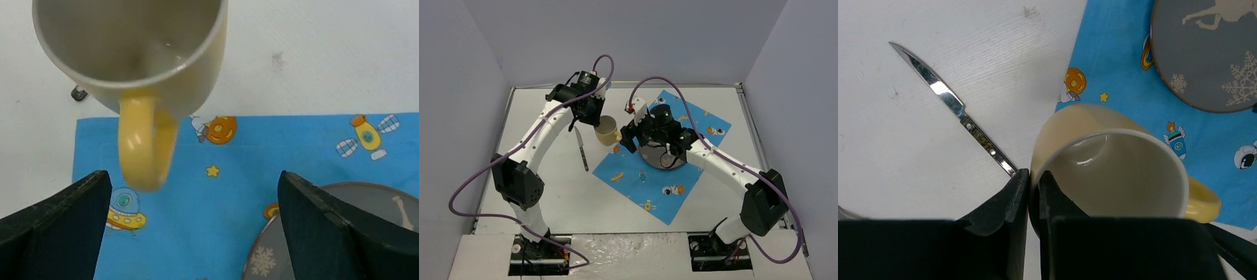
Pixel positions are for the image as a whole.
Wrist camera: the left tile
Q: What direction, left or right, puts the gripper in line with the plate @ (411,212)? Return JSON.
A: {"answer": "right"}
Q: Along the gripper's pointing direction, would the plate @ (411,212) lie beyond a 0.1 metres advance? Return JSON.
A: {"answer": false}
